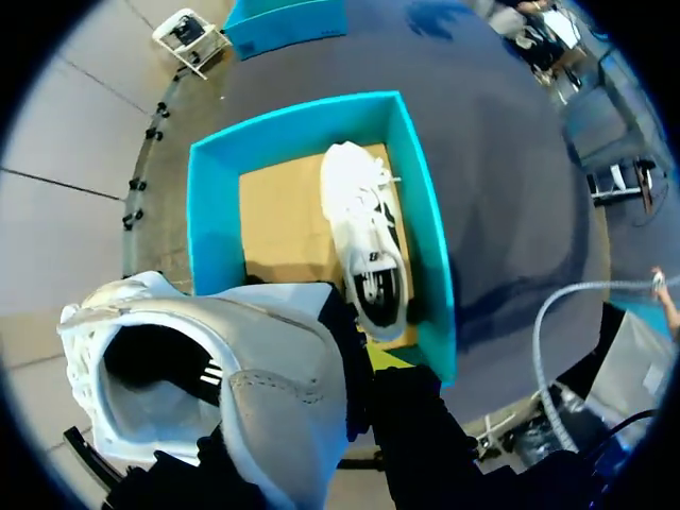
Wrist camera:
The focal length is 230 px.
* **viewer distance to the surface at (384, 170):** 29.1 cm.
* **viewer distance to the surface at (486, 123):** 34.4 cm.
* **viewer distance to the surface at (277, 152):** 33.6 cm.
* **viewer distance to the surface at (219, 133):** 24.4 cm.
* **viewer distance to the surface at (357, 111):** 25.7 cm.
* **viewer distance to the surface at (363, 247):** 25.8 cm.
